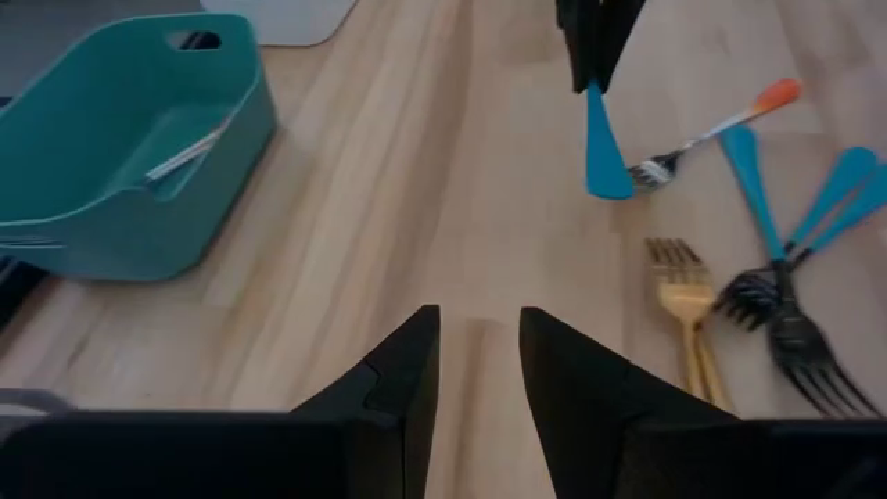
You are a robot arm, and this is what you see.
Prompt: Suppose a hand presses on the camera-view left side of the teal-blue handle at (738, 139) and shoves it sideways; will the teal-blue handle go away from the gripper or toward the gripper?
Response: Away from the gripper.

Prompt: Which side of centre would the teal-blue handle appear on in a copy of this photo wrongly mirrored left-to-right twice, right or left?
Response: Right.

